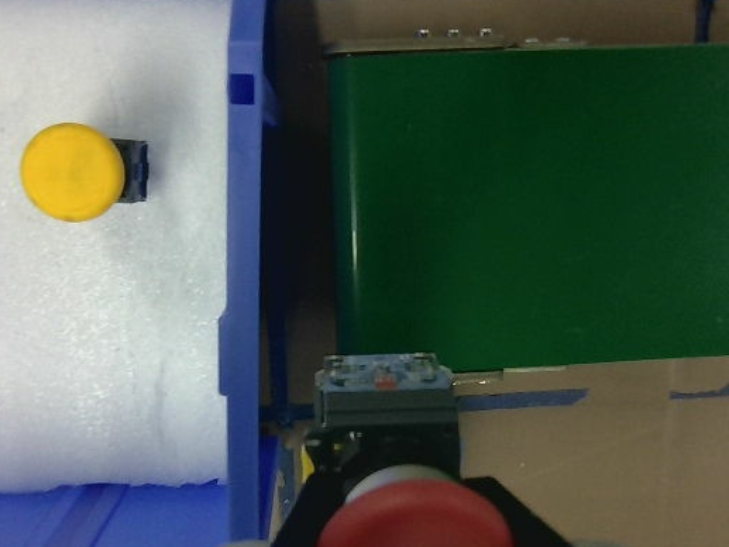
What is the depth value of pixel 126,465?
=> 32.8cm
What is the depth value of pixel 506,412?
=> 36.3cm
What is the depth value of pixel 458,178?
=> 26.6cm
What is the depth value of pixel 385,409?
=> 15.9cm
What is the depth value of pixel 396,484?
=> 12.7cm
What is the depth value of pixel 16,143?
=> 29.6cm
